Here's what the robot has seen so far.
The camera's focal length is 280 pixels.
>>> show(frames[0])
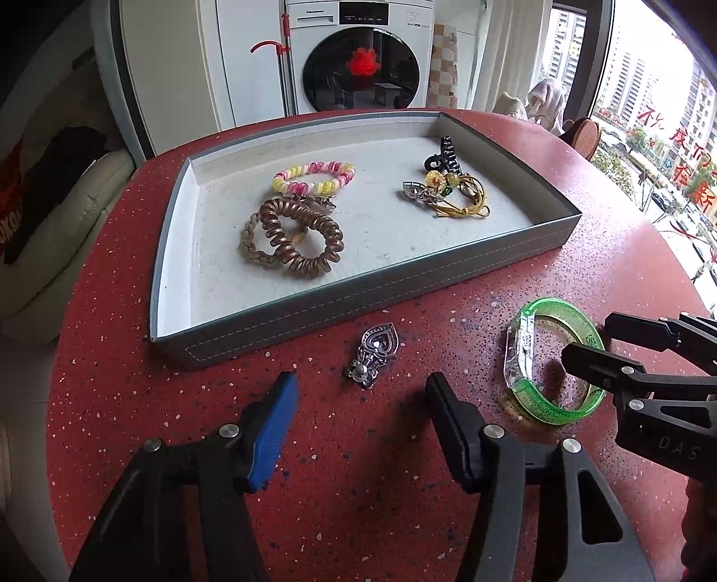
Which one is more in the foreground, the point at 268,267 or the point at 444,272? The point at 444,272.
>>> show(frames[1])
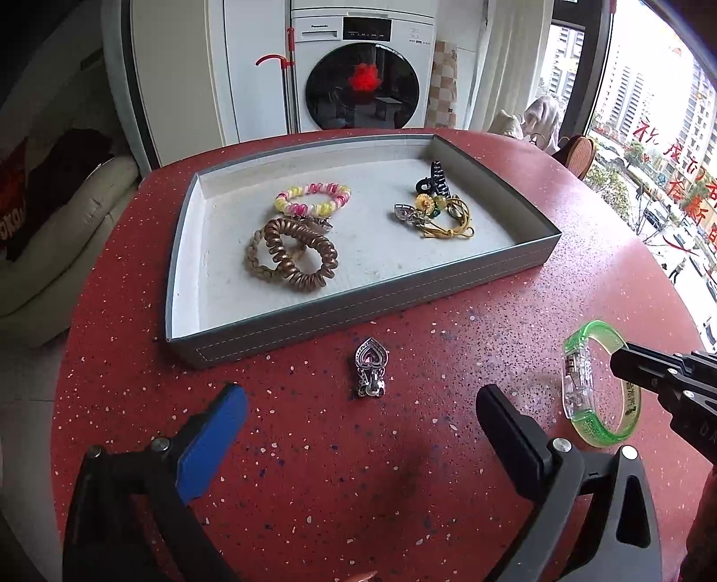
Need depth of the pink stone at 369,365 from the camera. 15 cm.
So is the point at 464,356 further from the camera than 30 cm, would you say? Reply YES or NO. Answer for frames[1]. NO.
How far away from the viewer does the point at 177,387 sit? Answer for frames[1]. 14 cm.
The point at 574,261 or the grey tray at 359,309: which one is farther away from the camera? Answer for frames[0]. The point at 574,261.
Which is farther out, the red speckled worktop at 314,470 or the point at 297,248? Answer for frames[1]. The point at 297,248.
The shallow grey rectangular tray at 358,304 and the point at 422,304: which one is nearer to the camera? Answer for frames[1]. The shallow grey rectangular tray at 358,304.
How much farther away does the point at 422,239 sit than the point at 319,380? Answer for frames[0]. 5 cm.
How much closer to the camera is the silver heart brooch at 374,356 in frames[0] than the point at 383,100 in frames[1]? 84 cm.
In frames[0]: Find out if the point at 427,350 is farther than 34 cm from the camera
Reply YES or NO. NO.
